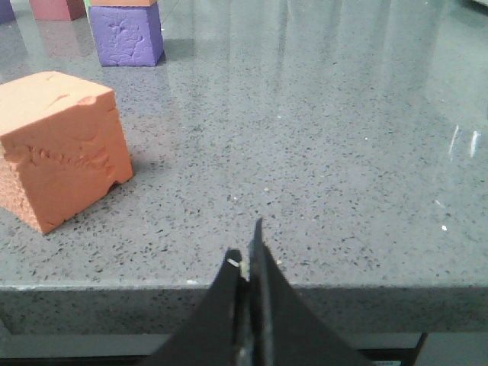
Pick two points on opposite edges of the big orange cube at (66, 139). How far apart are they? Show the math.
Physical size ≈ 8.4 cm
Edges: (66, 75), (66, 219)
Size in pixels = 219 - 75 = 144 px
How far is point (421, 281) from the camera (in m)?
0.169
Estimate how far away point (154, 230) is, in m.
0.199
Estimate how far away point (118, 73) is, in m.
0.388
